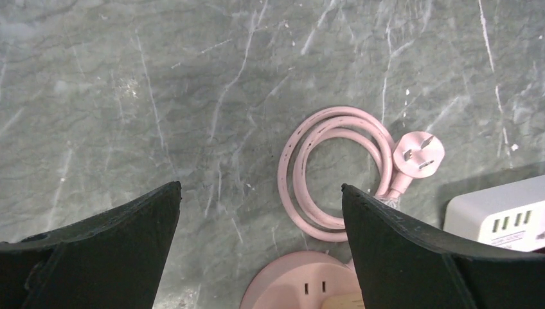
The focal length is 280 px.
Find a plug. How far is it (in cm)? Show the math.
Location: (419, 153)
Opposite edges: (397, 141), (421, 177)
Span in the image = √((421 − 397)² + (177 − 141)²) = 43 px
Physical span ≈ 3.2 cm
Distance = focal length × physical span / span in the image = 280 × 3.2 / 43 = 20.8 cm
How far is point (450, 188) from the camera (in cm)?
25.1
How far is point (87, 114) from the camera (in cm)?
19.2
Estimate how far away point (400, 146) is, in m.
0.215
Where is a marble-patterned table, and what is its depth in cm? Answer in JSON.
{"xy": [96, 96], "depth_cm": 19.4}
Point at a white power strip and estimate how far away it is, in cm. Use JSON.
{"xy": [501, 219], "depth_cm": 20.8}
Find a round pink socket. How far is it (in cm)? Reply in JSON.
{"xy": [289, 286], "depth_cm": 18.5}
